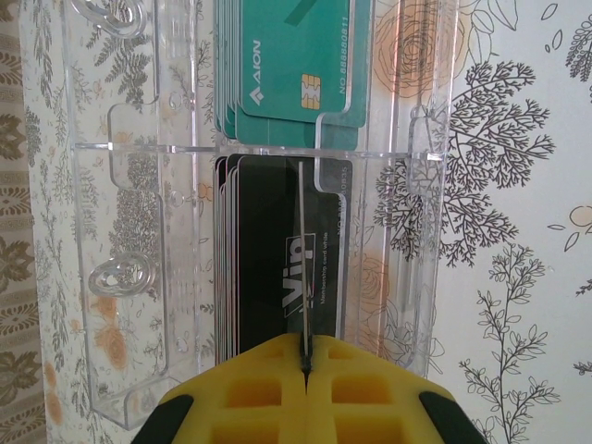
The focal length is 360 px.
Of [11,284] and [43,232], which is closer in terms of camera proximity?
[43,232]

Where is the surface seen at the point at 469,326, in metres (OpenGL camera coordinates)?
(0.072, -0.043, -0.151)

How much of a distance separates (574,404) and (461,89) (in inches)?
5.00

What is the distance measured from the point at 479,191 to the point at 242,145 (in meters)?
0.095

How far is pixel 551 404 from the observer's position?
0.450 feet

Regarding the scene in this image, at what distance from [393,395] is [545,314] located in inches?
4.11

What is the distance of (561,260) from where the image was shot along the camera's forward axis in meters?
0.130

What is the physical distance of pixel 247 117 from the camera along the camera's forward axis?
0.354 feet

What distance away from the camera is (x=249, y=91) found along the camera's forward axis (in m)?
0.106

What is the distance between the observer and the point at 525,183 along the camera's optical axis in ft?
0.438

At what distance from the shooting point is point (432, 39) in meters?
0.145

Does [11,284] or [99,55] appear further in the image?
[11,284]

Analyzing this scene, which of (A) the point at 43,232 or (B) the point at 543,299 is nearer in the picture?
(B) the point at 543,299

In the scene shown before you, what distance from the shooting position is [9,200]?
39.9 cm

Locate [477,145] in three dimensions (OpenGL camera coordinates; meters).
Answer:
(0.070, 0.030, -0.141)

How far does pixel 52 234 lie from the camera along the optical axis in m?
0.360

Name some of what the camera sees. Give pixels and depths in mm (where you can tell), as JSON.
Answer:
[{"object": "clear plastic box", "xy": [139, 231]}, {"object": "thin black credit card", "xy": [264, 240], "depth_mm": 113}]

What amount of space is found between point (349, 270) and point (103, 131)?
0.765ft
